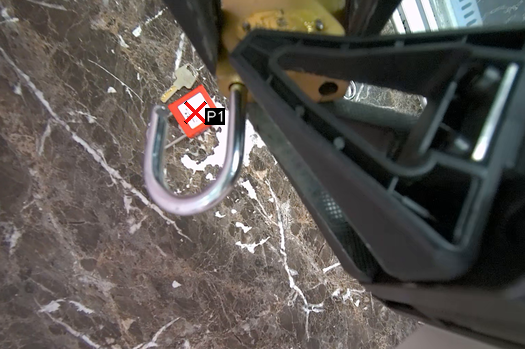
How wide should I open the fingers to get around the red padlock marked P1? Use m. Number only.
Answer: 0.045
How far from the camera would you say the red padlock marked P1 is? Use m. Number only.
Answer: 0.264
